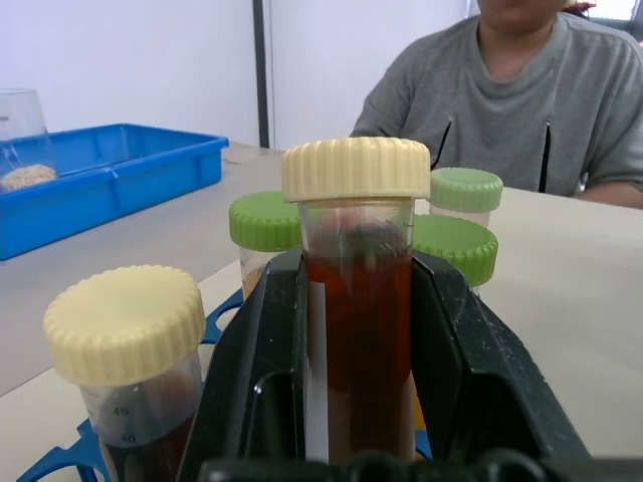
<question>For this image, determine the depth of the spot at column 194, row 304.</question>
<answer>9.7 centimeters</answer>
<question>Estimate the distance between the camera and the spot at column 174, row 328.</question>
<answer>9.0 centimeters</answer>
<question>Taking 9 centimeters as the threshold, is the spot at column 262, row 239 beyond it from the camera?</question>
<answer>yep</answer>
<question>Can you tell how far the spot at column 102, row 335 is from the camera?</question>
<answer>8.3 centimeters</answer>
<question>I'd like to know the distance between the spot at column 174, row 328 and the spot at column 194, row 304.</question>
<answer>0.8 centimeters</answer>
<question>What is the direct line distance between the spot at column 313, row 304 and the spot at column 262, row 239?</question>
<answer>6.1 centimeters</answer>
